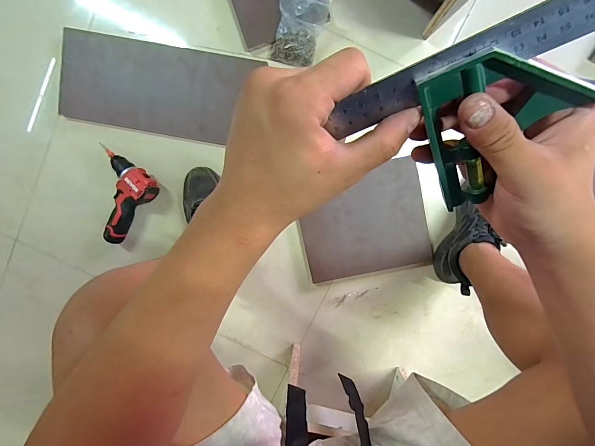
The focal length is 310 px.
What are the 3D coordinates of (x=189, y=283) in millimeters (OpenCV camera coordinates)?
(-67, 38, 196)

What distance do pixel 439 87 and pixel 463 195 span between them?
0.087 metres

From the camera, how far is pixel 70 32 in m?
0.758

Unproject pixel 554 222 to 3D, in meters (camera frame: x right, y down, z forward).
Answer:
(0.155, 0.000, 0.190)

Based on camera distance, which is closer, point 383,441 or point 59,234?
point 383,441

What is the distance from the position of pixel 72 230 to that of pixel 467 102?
0.957 m

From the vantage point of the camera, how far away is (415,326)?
2.644 feet

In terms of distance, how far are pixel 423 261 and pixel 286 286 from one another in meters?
0.348

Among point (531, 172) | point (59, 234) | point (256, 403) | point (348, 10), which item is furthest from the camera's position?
point (59, 234)

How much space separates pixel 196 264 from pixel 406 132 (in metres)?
0.151

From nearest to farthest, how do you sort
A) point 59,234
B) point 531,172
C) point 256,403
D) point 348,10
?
point 531,172, point 256,403, point 348,10, point 59,234

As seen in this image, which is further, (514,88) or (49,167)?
(49,167)

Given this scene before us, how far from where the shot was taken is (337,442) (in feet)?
1.507

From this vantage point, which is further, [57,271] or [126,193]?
[57,271]

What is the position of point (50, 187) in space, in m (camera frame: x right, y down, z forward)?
(-0.624, -0.088, 0.796)

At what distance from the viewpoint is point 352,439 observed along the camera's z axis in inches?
18.36

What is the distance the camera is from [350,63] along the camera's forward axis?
0.168m

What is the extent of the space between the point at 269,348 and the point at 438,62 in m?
0.793

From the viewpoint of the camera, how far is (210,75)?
747mm

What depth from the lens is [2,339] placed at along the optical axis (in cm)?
88.5

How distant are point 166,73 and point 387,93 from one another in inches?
27.92

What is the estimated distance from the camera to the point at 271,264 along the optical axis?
80.0cm

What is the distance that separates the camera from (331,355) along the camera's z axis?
2.696 feet
